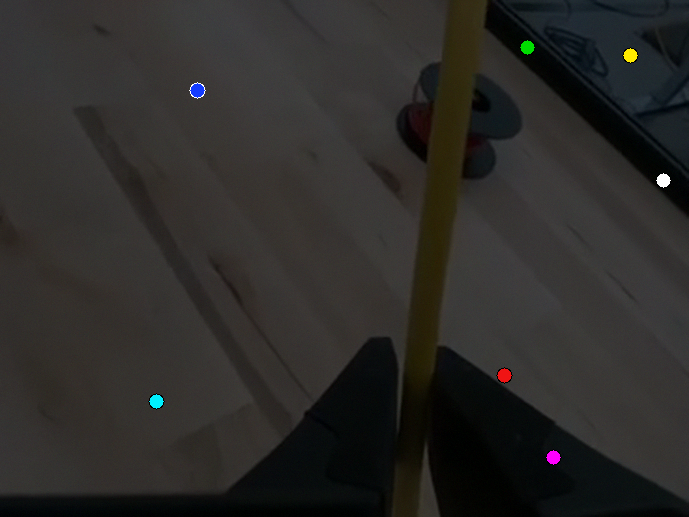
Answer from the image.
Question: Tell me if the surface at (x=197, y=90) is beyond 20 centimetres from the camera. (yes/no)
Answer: Yes.

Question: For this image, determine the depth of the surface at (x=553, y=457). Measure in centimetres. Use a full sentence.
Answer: From the lens, the surface at (x=553, y=457) is about 6.5 centimetres away.

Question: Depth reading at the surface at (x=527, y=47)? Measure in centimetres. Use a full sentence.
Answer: The distance between the lens and the surface at (x=527, y=47) is 49.1 centimetres.

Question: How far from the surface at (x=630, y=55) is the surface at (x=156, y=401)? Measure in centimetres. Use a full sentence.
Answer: In the real scene, the surface at (x=156, y=401) and the surface at (x=630, y=55) are separated by 308.8 centimetres, point to point.

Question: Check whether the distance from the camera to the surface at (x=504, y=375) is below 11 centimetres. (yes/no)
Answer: No.

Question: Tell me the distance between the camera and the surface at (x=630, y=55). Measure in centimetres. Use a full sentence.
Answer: The distance from the camera to the surface at (x=630, y=55) is 278.7 centimetres.

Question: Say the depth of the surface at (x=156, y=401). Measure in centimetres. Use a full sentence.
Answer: From the look of it, the surface at (x=156, y=401) is 21.0 centimetres from the camera.

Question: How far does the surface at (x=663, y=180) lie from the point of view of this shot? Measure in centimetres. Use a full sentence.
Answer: The estimated depth of the surface at (x=663, y=180) from the camera is 43.8 centimetres.

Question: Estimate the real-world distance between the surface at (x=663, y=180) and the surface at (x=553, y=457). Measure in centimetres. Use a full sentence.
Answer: The straight-line distance between the surface at (x=663, y=180) and the surface at (x=553, y=457) is 43.4 centimetres.

